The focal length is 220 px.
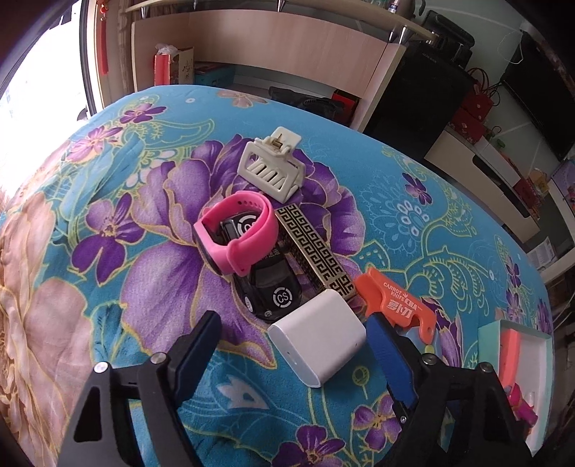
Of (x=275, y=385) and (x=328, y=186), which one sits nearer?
(x=275, y=385)

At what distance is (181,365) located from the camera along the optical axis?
0.066m

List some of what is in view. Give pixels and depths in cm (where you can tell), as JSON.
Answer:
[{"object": "black toy car", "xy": [273, 287], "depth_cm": 12.3}, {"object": "gold-patterned bar", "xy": [313, 248], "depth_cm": 14.8}, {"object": "white charger cube", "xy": [318, 345], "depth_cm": 10.6}, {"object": "pink watch", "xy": [237, 230]}]

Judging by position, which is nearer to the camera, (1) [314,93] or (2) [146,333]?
(2) [146,333]

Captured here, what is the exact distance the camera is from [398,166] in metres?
0.240

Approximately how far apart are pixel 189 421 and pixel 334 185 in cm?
21.7

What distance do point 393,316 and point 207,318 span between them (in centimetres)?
11.0

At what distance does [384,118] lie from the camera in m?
0.911

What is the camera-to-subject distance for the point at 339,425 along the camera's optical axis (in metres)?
0.103

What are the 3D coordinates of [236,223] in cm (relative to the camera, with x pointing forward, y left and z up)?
(12.7, 3.3, 1.8)

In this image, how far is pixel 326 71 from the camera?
0.908m

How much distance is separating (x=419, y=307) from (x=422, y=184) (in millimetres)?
181

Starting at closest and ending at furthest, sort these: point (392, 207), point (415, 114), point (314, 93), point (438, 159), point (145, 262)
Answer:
point (145, 262) → point (392, 207) → point (415, 114) → point (438, 159) → point (314, 93)

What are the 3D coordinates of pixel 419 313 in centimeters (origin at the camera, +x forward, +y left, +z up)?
(12.9, -8.7, -4.2)

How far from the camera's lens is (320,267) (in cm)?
14.2

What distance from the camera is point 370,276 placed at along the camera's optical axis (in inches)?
5.53

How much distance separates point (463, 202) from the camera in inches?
10.09

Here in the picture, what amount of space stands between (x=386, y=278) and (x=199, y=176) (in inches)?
6.58
